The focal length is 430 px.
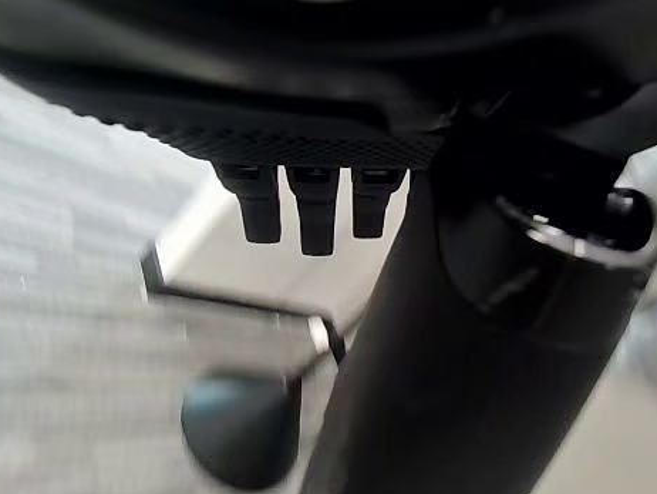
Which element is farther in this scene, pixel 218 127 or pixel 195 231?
pixel 195 231

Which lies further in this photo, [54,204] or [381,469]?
[54,204]

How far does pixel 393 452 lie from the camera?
0.075 meters

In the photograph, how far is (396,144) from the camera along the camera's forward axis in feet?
0.213

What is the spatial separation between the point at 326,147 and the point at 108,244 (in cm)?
93.1

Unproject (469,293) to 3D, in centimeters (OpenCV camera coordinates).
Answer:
(2.1, 0.7, 6.2)

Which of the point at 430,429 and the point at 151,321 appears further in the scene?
the point at 151,321

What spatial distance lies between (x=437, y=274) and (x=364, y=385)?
0.090 ft

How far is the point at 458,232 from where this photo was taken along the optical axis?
6.2 cm

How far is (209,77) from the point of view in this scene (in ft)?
0.185

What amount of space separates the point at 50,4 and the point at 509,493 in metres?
0.095

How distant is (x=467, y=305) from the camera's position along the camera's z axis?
0.062 meters

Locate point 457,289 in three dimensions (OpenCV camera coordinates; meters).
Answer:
(0.019, 0.006, 0.063)

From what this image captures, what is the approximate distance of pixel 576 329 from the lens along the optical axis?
58 mm

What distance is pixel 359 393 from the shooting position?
8.1 centimetres

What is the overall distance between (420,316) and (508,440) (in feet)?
0.080

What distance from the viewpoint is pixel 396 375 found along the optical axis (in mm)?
72

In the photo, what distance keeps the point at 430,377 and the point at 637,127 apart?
0.156ft

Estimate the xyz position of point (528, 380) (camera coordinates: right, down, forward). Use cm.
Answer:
(3.0, 2.0, 6.2)

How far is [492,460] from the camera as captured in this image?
0.226ft
